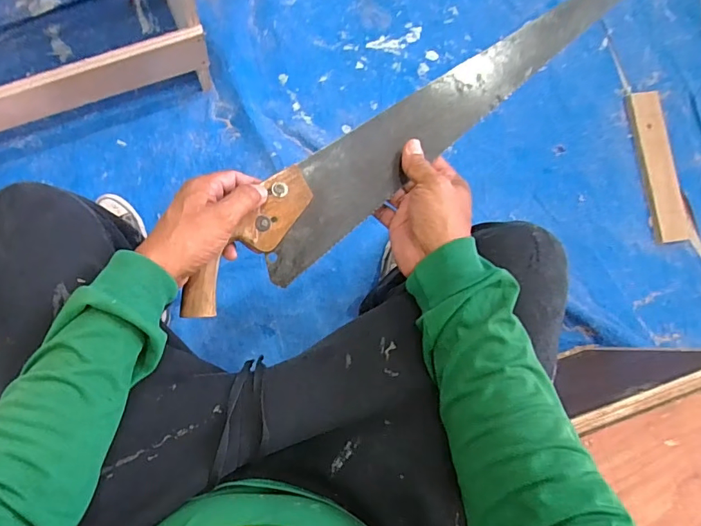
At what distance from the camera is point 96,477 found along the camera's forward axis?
343 millimetres

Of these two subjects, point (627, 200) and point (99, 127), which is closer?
point (99, 127)

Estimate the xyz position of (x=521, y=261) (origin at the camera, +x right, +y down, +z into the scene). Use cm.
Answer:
(15.2, 0.0, 44.5)

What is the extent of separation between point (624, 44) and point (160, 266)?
46.47 inches

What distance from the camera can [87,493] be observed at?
33.5cm

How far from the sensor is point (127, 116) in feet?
2.954

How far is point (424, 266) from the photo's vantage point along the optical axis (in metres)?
0.428

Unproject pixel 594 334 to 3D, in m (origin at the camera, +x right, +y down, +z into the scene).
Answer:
(0.482, 0.147, 0.986)

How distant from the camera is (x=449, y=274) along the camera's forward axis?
414 millimetres

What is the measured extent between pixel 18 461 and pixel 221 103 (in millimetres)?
815

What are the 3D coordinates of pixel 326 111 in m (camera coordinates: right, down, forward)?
(-0.058, -0.315, 0.990)

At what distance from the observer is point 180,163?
91.8 cm

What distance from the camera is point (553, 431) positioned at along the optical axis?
0.365 m

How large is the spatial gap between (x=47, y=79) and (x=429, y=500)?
814mm

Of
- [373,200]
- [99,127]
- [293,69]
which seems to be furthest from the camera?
[293,69]

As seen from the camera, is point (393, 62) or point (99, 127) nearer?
point (99, 127)

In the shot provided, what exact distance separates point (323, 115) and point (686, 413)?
788 mm

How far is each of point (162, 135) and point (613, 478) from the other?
946mm

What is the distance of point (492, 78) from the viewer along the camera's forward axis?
51.0 centimetres

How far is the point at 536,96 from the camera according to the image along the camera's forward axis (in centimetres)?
105.6

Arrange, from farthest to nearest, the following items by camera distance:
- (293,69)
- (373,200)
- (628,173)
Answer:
1. (628,173)
2. (293,69)
3. (373,200)

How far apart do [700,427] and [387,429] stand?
483mm

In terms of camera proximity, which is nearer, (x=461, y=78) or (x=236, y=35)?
(x=461, y=78)
